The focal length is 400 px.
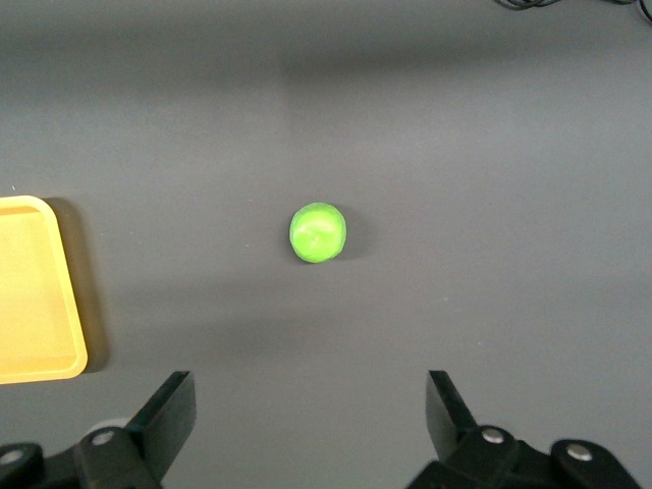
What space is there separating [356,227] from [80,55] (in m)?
0.426

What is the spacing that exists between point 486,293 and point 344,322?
20.7 cm

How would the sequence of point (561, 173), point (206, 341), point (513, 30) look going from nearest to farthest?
point (513, 30), point (561, 173), point (206, 341)

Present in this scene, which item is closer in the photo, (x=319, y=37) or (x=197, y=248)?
(x=319, y=37)

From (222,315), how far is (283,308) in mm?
90

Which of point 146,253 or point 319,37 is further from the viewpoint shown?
point 146,253

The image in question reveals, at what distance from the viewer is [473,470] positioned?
0.289 feet

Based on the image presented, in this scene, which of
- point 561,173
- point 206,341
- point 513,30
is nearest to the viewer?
point 513,30

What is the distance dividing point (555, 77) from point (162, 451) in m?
0.590

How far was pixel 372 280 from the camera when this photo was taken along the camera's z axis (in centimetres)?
56.0

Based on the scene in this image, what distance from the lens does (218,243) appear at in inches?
21.77

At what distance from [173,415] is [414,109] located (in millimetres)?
481

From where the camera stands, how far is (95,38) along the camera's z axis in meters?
0.505

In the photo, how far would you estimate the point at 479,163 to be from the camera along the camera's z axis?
1.731 feet

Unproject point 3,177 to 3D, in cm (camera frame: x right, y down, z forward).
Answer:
(-44.9, -9.5, 54.0)

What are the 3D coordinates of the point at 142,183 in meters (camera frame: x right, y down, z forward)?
(-0.256, -0.085, 0.539)

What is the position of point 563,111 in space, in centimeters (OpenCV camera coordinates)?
(31.0, -17.7, 51.4)

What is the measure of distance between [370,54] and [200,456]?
64.4 centimetres

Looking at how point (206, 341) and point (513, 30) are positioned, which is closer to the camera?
point (513, 30)

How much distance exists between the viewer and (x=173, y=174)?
0.536 meters

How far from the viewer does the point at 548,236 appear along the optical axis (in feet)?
1.788

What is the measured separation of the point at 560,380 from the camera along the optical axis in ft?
1.918

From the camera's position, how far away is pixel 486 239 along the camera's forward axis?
0.547m
